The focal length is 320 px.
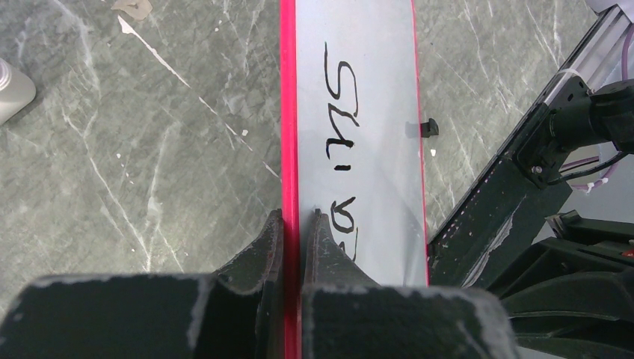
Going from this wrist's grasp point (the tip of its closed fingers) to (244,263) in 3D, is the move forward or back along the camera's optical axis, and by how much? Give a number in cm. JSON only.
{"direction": "back", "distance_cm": 6.3}

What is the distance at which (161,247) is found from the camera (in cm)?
32.3

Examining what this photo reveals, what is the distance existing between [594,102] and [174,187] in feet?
1.724

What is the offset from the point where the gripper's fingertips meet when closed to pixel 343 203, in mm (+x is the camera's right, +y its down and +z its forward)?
(21, -5, 25)

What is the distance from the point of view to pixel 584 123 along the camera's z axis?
430 millimetres

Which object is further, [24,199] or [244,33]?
[244,33]

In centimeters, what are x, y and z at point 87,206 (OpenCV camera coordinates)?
(-22.0, 2.4, 30.7)

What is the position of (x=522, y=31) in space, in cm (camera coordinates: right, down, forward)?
(32.1, -23.3, 49.7)

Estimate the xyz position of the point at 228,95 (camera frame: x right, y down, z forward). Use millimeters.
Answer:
(-97, -95, 357)

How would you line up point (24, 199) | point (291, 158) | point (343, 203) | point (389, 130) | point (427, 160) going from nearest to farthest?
point (291, 158) → point (343, 203) → point (389, 130) → point (24, 199) → point (427, 160)

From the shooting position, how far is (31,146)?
30.0cm

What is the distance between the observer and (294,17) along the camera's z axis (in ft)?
0.476

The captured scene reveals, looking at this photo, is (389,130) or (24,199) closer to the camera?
(389,130)

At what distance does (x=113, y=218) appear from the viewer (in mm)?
313

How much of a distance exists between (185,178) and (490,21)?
19.17 inches

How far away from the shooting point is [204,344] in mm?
36

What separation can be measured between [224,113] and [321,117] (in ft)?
0.731

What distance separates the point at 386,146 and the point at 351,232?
8.5 centimetres

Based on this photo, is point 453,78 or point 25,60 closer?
point 25,60

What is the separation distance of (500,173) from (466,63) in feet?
0.537

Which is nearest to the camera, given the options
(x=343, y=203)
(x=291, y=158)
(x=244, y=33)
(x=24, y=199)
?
(x=291, y=158)

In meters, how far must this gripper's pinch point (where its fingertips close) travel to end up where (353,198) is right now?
0.047

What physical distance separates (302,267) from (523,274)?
0.640 feet

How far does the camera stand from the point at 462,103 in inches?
17.66

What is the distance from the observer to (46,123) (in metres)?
0.305

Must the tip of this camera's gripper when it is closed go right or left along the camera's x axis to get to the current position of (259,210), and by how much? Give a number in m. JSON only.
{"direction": "left", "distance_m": 0.056}

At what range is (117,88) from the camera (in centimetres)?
32.5
